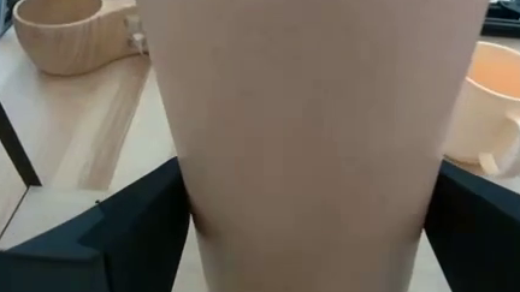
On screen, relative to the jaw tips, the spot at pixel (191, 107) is higher.
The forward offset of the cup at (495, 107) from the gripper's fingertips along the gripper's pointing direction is 19.4 cm.
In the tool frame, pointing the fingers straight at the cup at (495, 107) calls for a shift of 17.4 cm right and 5.4 cm down.
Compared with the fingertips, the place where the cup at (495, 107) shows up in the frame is higher.
